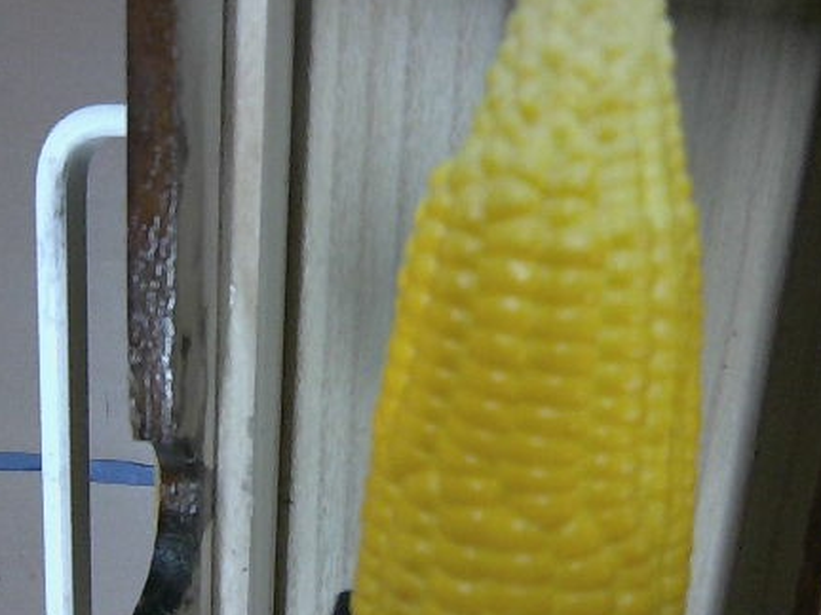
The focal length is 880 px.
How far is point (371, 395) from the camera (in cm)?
18.7
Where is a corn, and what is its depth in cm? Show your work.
Position in the image: (519, 598)
Opposite edges: (394, 331), (699, 357)
Size in pixels = sqrt((699 - 394)^2 + (357 - 331)^2) = 306 px
Actual size: about 4.2 cm
Depth = focal length * actual size / size in pixels = 880 * 4.2 / 306 = 12.1 cm
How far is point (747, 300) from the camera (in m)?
0.189
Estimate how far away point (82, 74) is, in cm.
34.7
